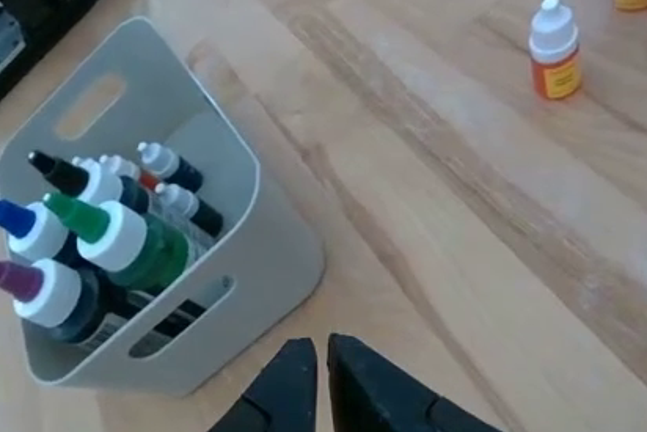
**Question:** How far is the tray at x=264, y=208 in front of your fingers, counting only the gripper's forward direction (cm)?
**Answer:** 10.7 cm

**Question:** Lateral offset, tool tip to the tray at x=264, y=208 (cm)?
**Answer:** left: 1.2 cm

